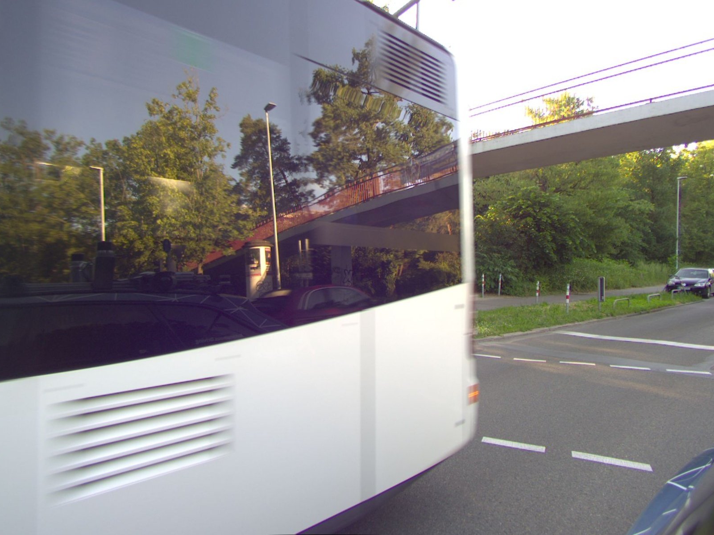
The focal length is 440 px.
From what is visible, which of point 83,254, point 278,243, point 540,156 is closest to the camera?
point 83,254

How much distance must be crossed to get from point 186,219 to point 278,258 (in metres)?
0.38

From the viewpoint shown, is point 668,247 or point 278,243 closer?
point 278,243

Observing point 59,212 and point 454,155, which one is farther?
point 454,155

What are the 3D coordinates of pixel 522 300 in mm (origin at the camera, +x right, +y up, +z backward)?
(6226, -1191, -17309)

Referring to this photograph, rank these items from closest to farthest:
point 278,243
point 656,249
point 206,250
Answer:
point 206,250, point 278,243, point 656,249

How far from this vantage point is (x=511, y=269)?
2003 centimetres

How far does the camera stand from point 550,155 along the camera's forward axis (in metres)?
16.7

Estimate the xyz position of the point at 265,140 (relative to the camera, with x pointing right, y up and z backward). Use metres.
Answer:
(-0.37, 0.49, -1.73)

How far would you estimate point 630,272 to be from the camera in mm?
29739

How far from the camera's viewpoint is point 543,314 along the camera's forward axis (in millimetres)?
12980

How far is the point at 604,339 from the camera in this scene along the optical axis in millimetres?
9392

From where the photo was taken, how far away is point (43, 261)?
121 centimetres

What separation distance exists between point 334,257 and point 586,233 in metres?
22.4

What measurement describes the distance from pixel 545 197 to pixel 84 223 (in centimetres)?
2323

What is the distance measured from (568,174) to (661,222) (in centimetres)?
2064

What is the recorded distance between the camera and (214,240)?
5.19 feet

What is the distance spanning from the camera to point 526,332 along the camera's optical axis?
1040cm

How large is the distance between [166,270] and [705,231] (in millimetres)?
59706

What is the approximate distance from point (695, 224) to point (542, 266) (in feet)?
125

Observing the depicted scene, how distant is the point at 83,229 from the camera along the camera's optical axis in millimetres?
1284

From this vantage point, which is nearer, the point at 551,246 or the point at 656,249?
the point at 551,246

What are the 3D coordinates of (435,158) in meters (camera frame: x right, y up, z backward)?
(0.56, 0.77, -3.27)
